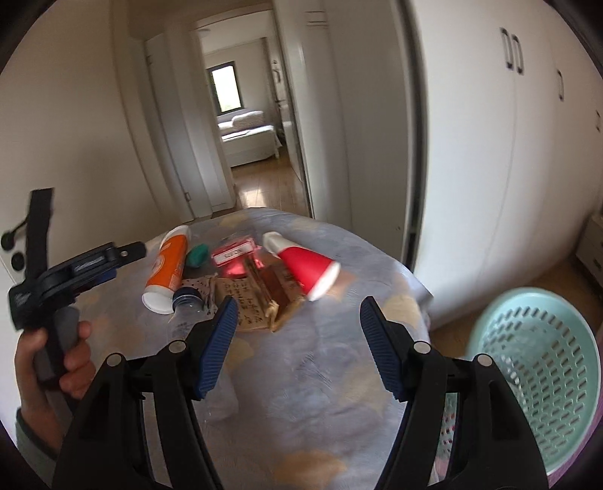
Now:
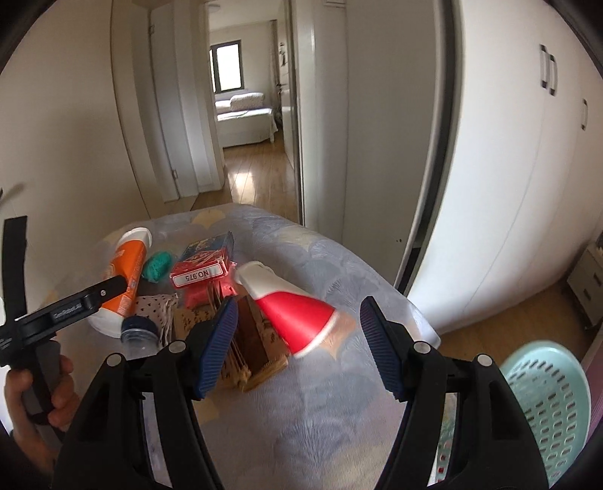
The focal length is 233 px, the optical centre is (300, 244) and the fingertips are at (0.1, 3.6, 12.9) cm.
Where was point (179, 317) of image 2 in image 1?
[221, 283]
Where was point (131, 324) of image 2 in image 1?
[181, 293]
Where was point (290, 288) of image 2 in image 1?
[301, 244]
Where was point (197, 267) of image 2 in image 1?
[232, 247]
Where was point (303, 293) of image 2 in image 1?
[311, 250]
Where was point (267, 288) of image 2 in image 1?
[285, 245]
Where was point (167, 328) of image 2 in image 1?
[210, 295]
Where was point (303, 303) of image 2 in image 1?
[310, 253]
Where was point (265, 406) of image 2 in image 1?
[289, 340]
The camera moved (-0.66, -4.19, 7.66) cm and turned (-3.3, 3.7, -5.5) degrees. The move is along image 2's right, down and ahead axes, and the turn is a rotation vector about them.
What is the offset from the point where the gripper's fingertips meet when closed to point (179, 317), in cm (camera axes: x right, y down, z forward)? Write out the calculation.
In image 1: (221, 283)
Lens distortion: too large to triangulate
Estimated depth ≈ 17.6 cm
Right of the camera ≈ -10.5 cm
Down from the camera ≈ 6.4 cm
Offset = (right, down, depth) - fingertips = (-10.5, 6.4, 17.6) - (0.1, 3.6, 12.9) = (-10.6, 2.8, 4.7) cm
Between the fingers? no
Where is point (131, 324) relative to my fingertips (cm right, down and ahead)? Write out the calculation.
In image 1: (181, 293)
Lens distortion: too large to triangulate
Estimated depth ≈ 15.5 cm
Right of the camera ≈ -14.8 cm
Down from the camera ≈ 6.9 cm
Offset = (right, down, depth) - fingertips = (-14.8, 6.9, 15.5) - (0.1, 3.6, 12.9) = (-14.9, 3.3, 2.6) cm
Between the fingers? no
